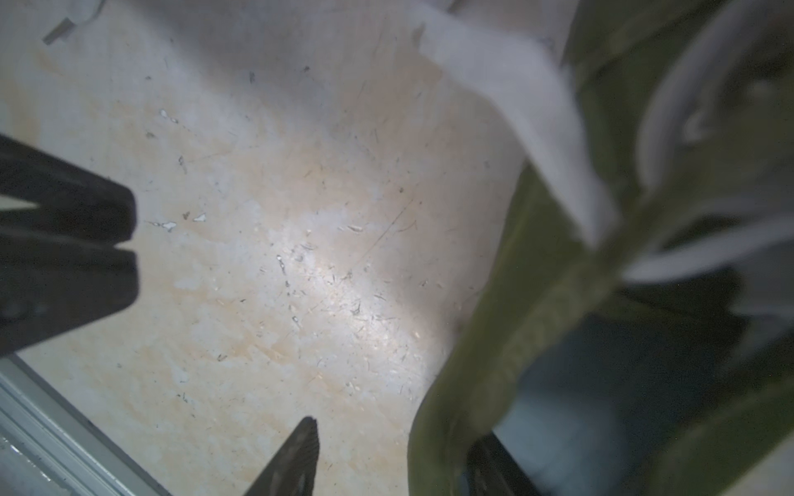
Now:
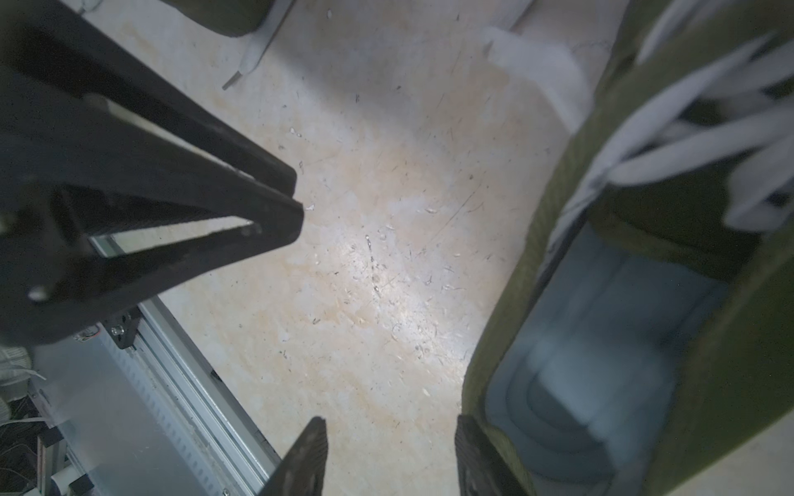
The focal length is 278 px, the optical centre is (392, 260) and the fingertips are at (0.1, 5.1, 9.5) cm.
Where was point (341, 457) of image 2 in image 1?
out of view
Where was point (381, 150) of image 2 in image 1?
[289, 149]
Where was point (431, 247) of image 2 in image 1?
[358, 271]
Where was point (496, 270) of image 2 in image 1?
[432, 298]
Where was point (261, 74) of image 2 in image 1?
[108, 27]
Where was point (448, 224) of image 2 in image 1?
[377, 245]
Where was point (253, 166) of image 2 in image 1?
[33, 187]
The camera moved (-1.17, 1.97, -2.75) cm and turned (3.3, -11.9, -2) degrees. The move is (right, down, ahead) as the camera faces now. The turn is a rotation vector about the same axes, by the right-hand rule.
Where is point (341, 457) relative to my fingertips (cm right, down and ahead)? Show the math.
Same point in image 1: out of view, so can't triangulate
Depth ≈ 23.4 cm
Right of the camera ≈ -4.3 cm
Down from the camera ≈ 15.4 cm
Offset = (right, down, depth) − fingertips = (-4.3, 15.4, 23.4) − (0.1, 5.1, 9.5) = (-4.4, 10.3, 13.9) cm
Between the fingers? no
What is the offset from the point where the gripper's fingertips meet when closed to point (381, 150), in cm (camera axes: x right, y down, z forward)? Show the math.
Same point in image 1: (289, 149)
Lens distortion: small
With the camera's turn undone = (289, 149) rotated by (-3.3, 11.9, 2) degrees = (356, 170)
Shift in x = 356 − 381 = -25 px
Pixels from centre = 356 − 392 = -36 px
Depth = (focal length × move right − pixels from centre × move ahead) ÷ shift = (278 × (-1.17) − (-36) × (-2.75)) ÷ (-25) = (-325.26 − 99) ÷ (-25) = -424.26 ÷ (-25) = 17.0 cm
Right of the camera ≈ -0.7 cm
Down from the camera ≈ -6.3 cm
Offset = (right, down, depth) − fingertips = (-0.7, -6.3, 17.0) − (0.1, 5.1, 9.5) = (-0.8, -11.4, 7.5) cm
Between the fingers? no
